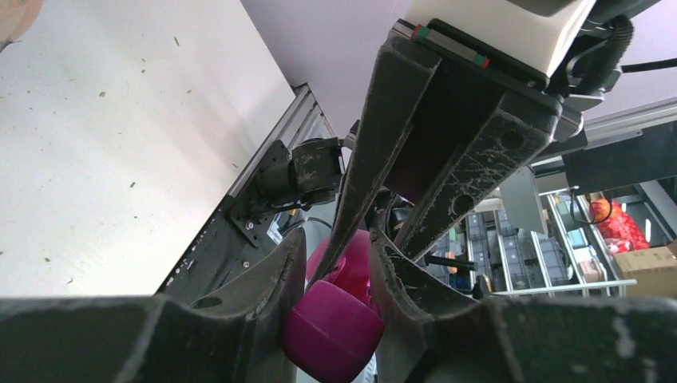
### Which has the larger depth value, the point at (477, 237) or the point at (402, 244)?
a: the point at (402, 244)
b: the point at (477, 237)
b

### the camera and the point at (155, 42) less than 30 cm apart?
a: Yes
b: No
b

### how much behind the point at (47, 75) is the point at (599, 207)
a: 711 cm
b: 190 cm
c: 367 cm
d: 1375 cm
c

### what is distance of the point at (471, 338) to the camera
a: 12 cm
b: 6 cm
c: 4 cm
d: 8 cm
c

